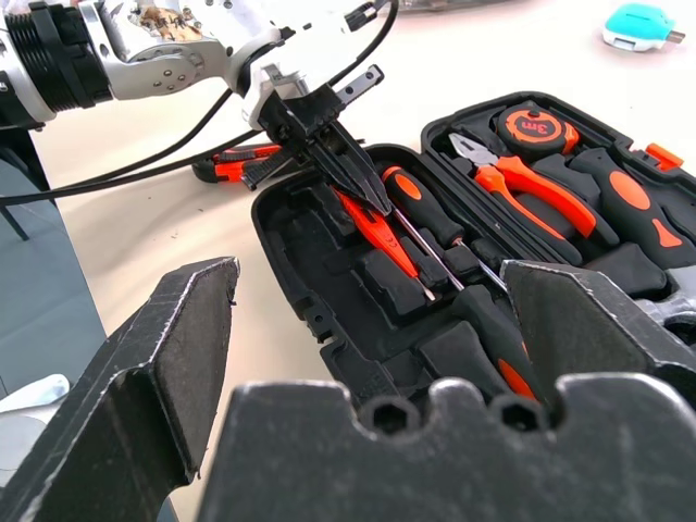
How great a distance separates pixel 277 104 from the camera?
0.850 feet

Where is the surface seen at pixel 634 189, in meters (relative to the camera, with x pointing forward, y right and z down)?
(0.296, 0.199, -0.046)

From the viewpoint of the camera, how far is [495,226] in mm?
284

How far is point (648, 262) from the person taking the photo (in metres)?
0.265

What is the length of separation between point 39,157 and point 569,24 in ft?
2.008

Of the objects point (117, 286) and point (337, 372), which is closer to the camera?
point (337, 372)

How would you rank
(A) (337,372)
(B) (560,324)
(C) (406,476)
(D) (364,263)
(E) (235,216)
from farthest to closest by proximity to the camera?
(E) (235,216) > (D) (364,263) > (A) (337,372) > (B) (560,324) > (C) (406,476)

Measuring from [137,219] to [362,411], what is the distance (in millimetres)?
340

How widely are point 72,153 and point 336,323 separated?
323 millimetres

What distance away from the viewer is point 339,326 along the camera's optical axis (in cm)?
24.4

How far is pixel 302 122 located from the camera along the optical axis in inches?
10.37

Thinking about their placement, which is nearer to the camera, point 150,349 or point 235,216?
point 150,349

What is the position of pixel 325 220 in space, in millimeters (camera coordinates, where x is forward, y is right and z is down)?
(314, -13, -27)

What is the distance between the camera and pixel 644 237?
0.276 metres

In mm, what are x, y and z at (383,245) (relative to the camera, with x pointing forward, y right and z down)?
(283, 25, -8)

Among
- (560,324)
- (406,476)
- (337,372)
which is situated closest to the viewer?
(406,476)

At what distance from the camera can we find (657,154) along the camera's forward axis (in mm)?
330

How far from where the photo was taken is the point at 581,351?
2.86 inches

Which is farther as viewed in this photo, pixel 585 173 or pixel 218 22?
pixel 585 173

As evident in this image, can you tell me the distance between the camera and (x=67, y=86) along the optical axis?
0.836 feet

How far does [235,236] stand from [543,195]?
0.226m

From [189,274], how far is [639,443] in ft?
0.228

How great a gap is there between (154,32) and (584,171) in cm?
30.6
